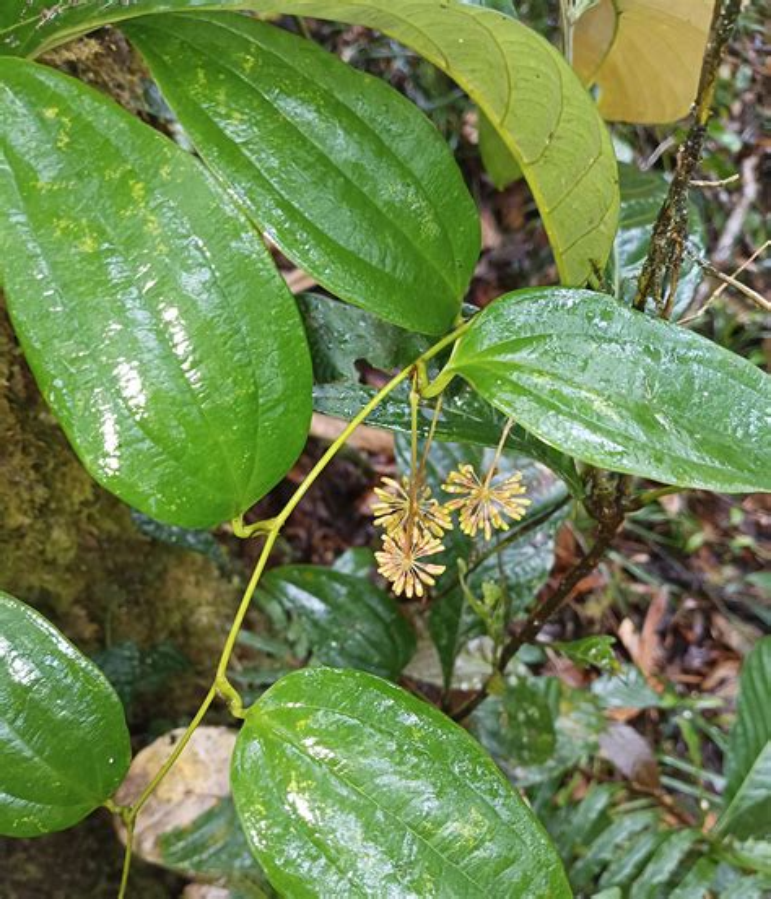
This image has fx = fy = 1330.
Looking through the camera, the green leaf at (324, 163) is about 39.6 centimeters away.
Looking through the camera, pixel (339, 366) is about 43.4 centimeters away.
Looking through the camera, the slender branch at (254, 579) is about 37.1 centimeters away.
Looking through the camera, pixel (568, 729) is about 59.4 centimeters away.
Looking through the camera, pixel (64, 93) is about 36.0 centimeters away.
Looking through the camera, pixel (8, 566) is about 52.2 centimeters away.
